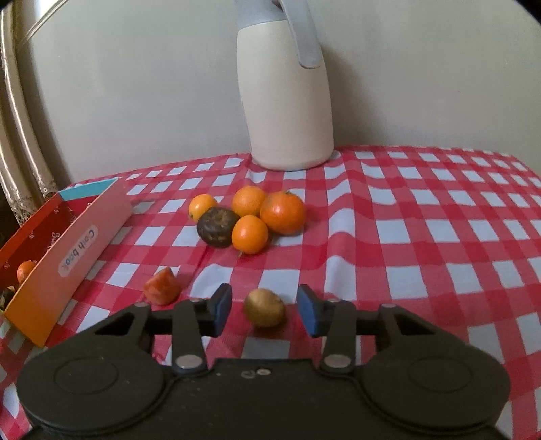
For a two-finger grasp, how wide is the small tan fruit near x=263, y=306? Answer in a sentence.
For the small tan fruit near x=263, y=306, the width is 0.027 m.
Length of the straight line joining the white jug near x=280, y=66 and the dark fruit near x=216, y=223? Answer in a sentence.
As the crow flies, the white jug near x=280, y=66 to the dark fruit near x=216, y=223 is 0.203 m.
Tell which is farther away: the dark fruit near x=216, y=223 or the small tan fruit near x=263, y=306. Answer in a sentence.
For the dark fruit near x=216, y=223 versus the small tan fruit near x=263, y=306, the deeper object is the dark fruit.
Compute the depth of the white jug near x=280, y=66 in camera coordinates. Answer in a sentence.
The white jug near x=280, y=66 is at a depth of 0.257 m.
